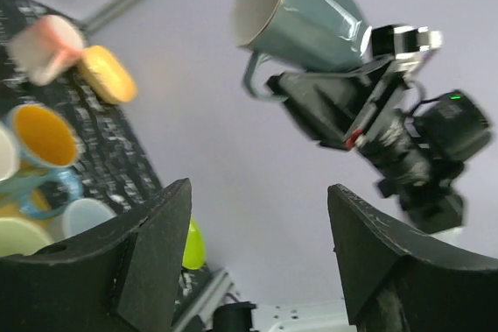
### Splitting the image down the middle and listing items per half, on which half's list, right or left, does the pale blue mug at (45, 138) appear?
left

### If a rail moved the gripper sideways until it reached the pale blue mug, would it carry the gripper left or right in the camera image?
left

